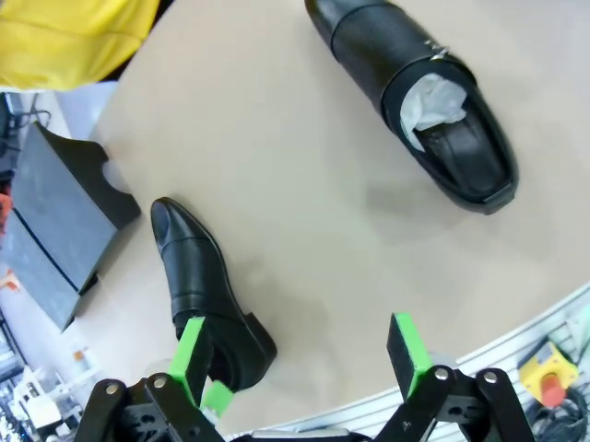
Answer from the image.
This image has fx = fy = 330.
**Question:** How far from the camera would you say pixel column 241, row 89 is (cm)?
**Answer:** 36.9

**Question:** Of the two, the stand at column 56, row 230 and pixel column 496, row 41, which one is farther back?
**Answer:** stand at column 56, row 230

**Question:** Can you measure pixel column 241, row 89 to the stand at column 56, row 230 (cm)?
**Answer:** 40.4

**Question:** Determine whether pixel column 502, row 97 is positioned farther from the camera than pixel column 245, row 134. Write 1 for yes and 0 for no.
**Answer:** 0

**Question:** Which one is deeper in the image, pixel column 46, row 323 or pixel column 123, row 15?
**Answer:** pixel column 46, row 323

